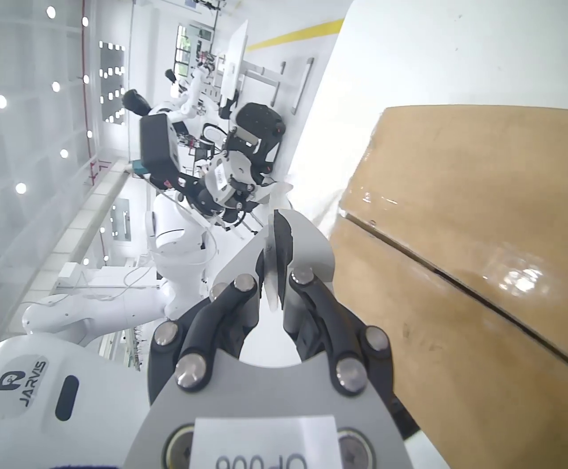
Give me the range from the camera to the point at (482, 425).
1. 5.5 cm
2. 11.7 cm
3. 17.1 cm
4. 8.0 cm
2. 11.7 cm
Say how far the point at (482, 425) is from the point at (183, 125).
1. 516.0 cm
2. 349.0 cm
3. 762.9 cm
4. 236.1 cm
4. 236.1 cm
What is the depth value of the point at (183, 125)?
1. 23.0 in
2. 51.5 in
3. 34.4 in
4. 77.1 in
4. 77.1 in
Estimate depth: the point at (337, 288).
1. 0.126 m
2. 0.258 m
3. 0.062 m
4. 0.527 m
2. 0.258 m
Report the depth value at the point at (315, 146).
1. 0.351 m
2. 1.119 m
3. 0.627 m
3. 0.627 m
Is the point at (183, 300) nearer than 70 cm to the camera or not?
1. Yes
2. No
1. Yes
